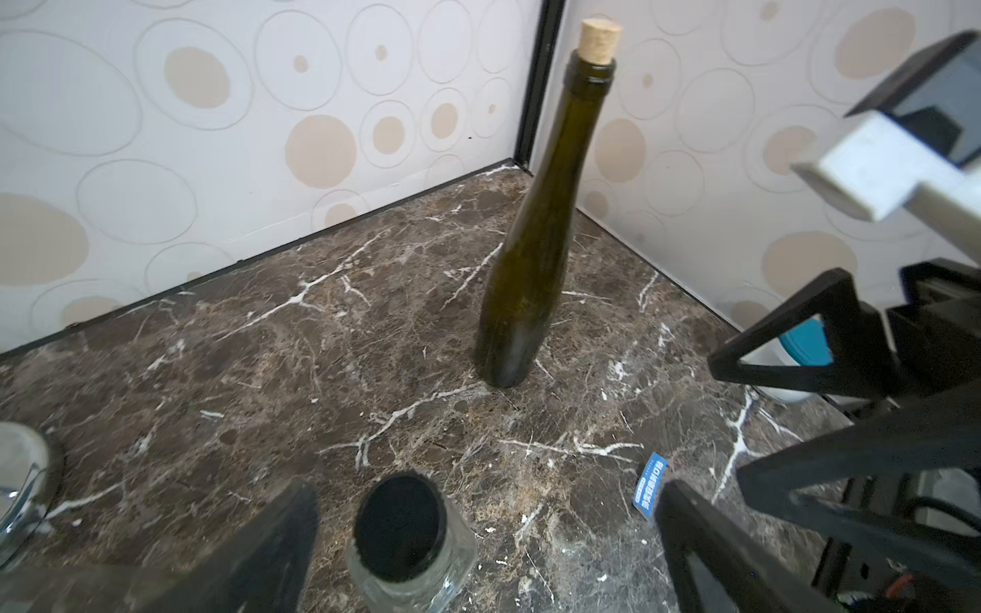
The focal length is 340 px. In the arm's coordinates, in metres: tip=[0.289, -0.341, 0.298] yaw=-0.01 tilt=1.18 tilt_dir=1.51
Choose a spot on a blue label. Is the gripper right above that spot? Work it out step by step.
Blue label: pixel (645, 492)
Spot straight below the gripper: (449, 582)
Gap right in the image ≈ 0.208 m
Gap up in the image ≈ 0.074 m
Image right, in the arm's axes = (cos(yaw), sin(yaw)) = (cos(-0.01), sin(-0.01)) = (1.000, -0.010)
Image up, in the arm's axes = (-sin(yaw), cos(yaw)) = (0.010, 1.000)
Move = gap right * image right + gap up * image up = 0.208 * (1.000, -0.010) + 0.074 * (0.010, 1.000) = (0.209, 0.072) m
Target = tip + move = (0.289, -0.341) + (0.209, 0.072) = (0.498, -0.269) m
Length of the move = sqrt(0.209^2 + 0.072^2) = 0.221 m
Lined up (within 0.02 m)? 0.221 >= 0.02, so no
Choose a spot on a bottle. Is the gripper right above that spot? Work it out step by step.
Bottle: pixel (522, 295)
Spot straight below the gripper: (449, 582)
Gap right in the image ≈ 0.047 m
Gap up in the image ≈ 0.182 m
Image right, in the arm's axes = (cos(yaw), sin(yaw)) = (cos(-0.01), sin(-0.01)) = (1.000, -0.010)
Image up, in the arm's axes = (-sin(yaw), cos(yaw)) = (0.010, 1.000)
Move = gap right * image right + gap up * image up = 0.047 * (1.000, -0.010) + 0.182 * (0.010, 1.000) = (0.049, 0.182) m
Target = tip + move = (0.289, -0.341) + (0.049, 0.182) = (0.338, -0.159) m
Length of the move = sqrt(0.049^2 + 0.182^2) = 0.188 m
Lined up (within 0.02 m)? 0.188 >= 0.02, so no
